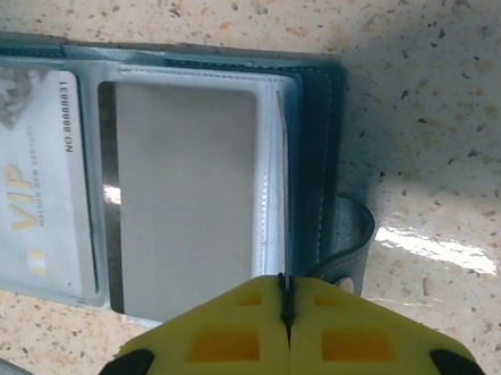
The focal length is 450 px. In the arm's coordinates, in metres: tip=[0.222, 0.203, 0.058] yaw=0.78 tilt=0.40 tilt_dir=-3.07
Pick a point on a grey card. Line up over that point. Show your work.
Grey card: pixel (186, 190)
Spot straight below the gripper: (335, 220)
Error right in the image ≈ -0.048 m
Error up in the image ≈ 0.007 m
Image right, in the arm's axes = (cos(yaw), sin(yaw)) = (cos(0.78), sin(0.78)) = (0.711, 0.703)
Image up, in the arm's axes = (-sin(yaw), cos(yaw)) = (-0.703, 0.711)
Move = error right × image right + error up × image up = -0.048 × (0.711, 0.703) + 0.007 × (-0.703, 0.711) = (-0.039, -0.029) m
Goal = tip + move = (0.222, 0.203) + (-0.039, -0.029) = (0.183, 0.174) m
Length of the move = √((-0.039)² + (-0.029)²) = 0.049 m
Lined up before the move (within 0.02 m)? 0.049 ≥ 0.02, so no
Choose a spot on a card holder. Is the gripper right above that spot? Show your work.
Card holder: pixel (316, 143)
Spot straight below the gripper: (335, 220)
Error right in the image ≈ -0.005 m
Error up in the image ≈ 0.025 m
Image right, in the arm's axes = (cos(yaw), sin(yaw)) = (cos(0.78), sin(0.78)) = (0.711, 0.703)
Image up, in the arm's axes = (-sin(yaw), cos(yaw)) = (-0.703, 0.711)
Move = error right × image right + error up × image up = -0.005 × (0.711, 0.703) + 0.025 × (-0.703, 0.711) = (-0.021, 0.014) m
Goal = tip + move = (0.222, 0.203) + (-0.021, 0.014) = (0.201, 0.217) m
Length of the move = √((-0.021)² + 0.014²) = 0.025 m
Lined up (within 0.02 m)? 0.025 ≥ 0.02, so no
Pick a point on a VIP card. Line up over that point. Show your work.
VIP card: pixel (22, 178)
Spot straight below the gripper: (335, 220)
Error right in the image ≈ -0.115 m
Error up in the image ≈ 0.006 m
Image right, in the arm's axes = (cos(yaw), sin(yaw)) = (cos(0.78), sin(0.78)) = (0.711, 0.703)
Image up, in the arm's axes = (-sin(yaw), cos(yaw)) = (-0.703, 0.711)
Move = error right × image right + error up × image up = -0.115 × (0.711, 0.703) + 0.006 × (-0.703, 0.711) = (-0.086, -0.077) m
Goal = tip + move = (0.222, 0.203) + (-0.086, -0.077) = (0.136, 0.126) m
Length of the move = √((-0.086)² + (-0.077)²) = 0.115 m
Lined up before the move (within 0.02 m)? 0.115 ≥ 0.02, so no
